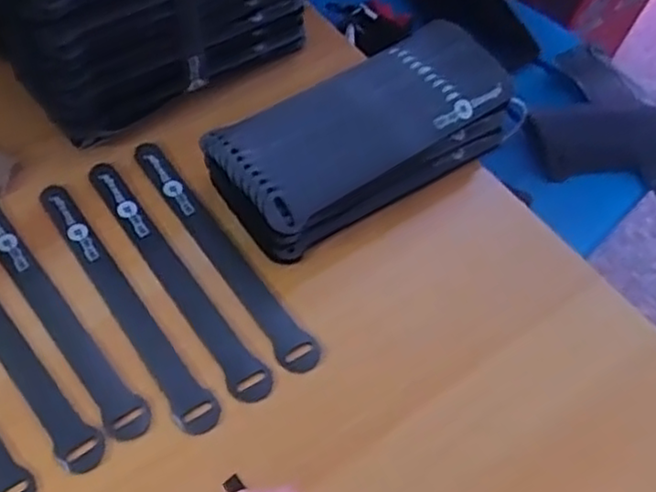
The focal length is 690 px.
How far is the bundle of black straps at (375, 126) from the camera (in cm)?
47.1
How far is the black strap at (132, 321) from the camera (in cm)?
43.5
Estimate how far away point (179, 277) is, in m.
0.444
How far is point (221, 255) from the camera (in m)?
0.455
